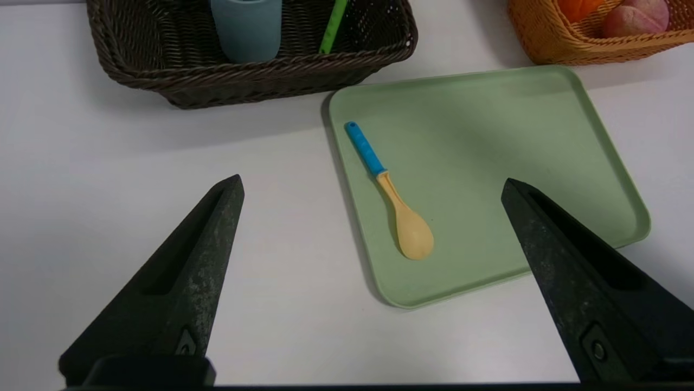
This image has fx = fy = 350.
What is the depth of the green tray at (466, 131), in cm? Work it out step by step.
True size ≈ 27.0 cm
Edge pixels: (460, 75), (519, 274)
Apparent size = √((519 - 460)² + (274 - 75)²) = 208 px
Distance from the camera = focal length · true size / apparent size = 350 · 27.0 / 208 = 45.4 cm
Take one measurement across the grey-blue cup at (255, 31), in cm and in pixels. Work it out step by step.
True size ≈ 6.5 cm
Edge pixels: (217, 31), (280, 31)
Apparent size = 280 - 217 = 63 px
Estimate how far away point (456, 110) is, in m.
0.46
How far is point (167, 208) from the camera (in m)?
0.36
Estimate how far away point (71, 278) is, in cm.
32.3
